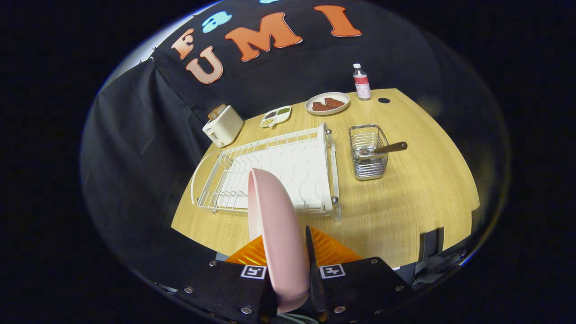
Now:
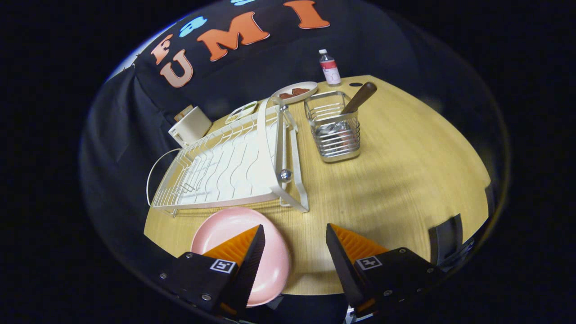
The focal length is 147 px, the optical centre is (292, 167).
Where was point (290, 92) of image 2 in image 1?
[322, 101]
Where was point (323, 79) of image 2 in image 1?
[353, 90]
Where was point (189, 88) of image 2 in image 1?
[218, 85]
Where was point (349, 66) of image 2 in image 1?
[377, 78]
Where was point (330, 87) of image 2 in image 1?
[360, 100]
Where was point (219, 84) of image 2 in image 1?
[250, 85]
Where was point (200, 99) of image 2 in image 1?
[231, 97]
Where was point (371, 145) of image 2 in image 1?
[392, 168]
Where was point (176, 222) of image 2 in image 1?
[218, 218]
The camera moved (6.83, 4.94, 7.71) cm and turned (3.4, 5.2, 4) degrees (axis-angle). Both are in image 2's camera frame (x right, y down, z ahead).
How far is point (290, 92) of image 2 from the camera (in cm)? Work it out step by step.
In image 1: (322, 101)
Lens distortion: too large to triangulate
Estimated depth ≈ 54.3 cm
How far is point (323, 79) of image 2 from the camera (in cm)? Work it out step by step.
In image 1: (353, 90)
Lens distortion: too large to triangulate
Estimated depth ≈ 57.7 cm
